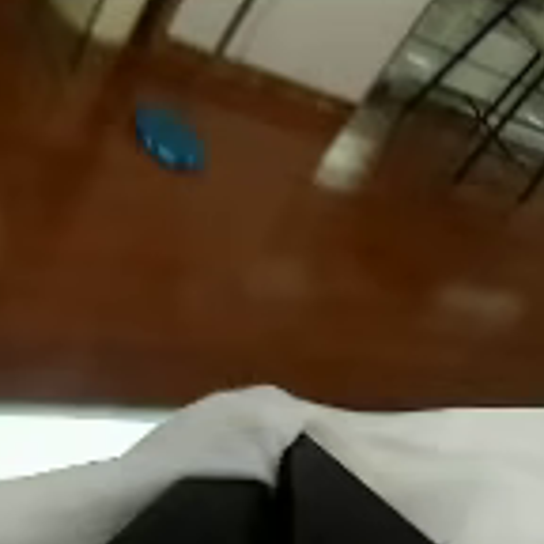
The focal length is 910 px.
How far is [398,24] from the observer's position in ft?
9.70

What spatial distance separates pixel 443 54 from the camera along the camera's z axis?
334.5 cm

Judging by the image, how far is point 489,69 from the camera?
347.1cm

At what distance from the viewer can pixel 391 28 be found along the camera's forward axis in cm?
295.9

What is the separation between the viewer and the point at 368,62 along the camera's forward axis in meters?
3.03

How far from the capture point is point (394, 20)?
2.94 m

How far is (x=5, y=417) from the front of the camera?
769 mm

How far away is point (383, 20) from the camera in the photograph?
2926mm
